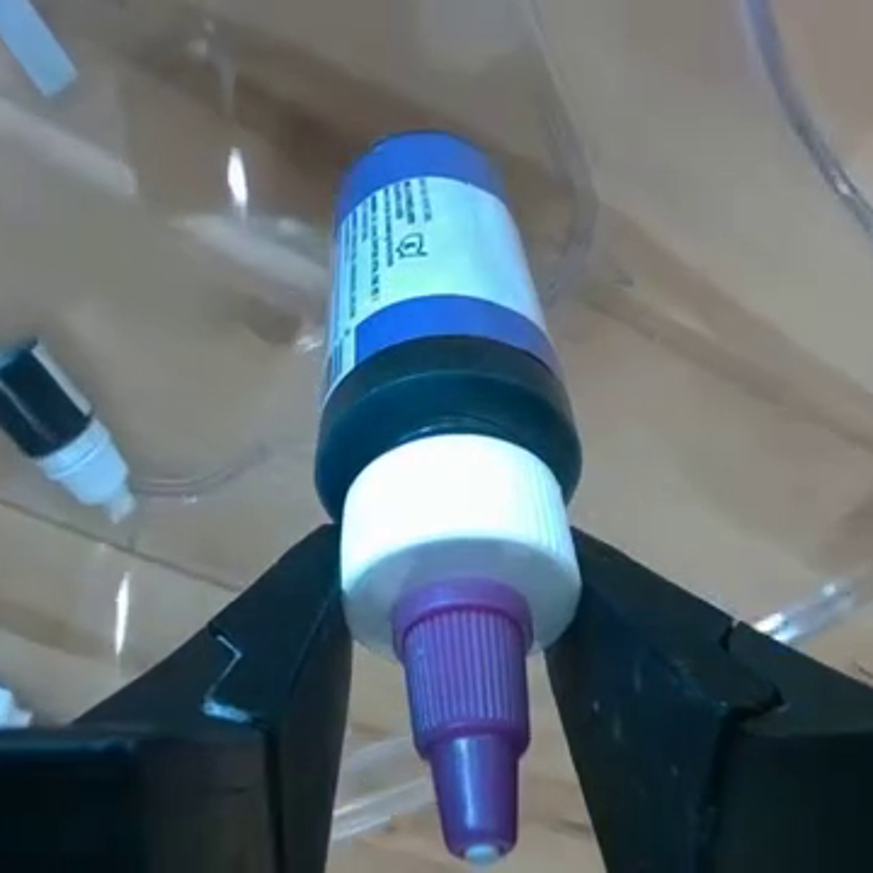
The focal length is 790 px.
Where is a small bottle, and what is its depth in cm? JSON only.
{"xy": [20, 386], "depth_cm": 17.7}
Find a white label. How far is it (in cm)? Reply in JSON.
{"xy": [430, 234], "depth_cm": 11.3}
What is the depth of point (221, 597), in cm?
23.6
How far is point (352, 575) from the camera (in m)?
0.083
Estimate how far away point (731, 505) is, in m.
0.229
